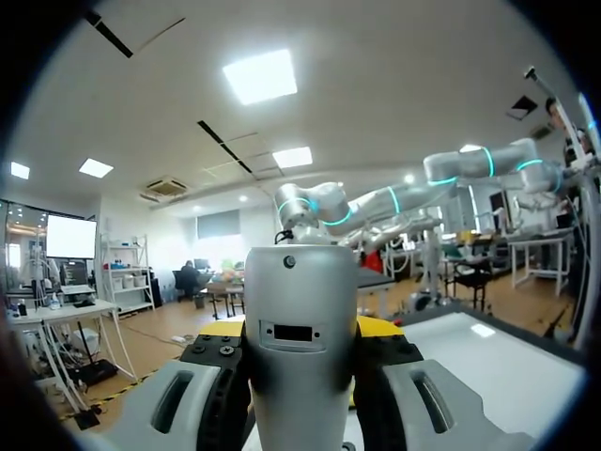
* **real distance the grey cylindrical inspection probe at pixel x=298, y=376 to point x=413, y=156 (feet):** 14
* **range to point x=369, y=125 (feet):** 8
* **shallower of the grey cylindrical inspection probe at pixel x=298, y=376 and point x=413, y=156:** grey cylindrical inspection probe at pixel x=298, y=376
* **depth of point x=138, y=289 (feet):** 11
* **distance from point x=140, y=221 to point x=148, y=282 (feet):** 5
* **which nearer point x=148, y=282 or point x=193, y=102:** point x=193, y=102
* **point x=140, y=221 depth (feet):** 12
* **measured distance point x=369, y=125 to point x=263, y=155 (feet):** 6
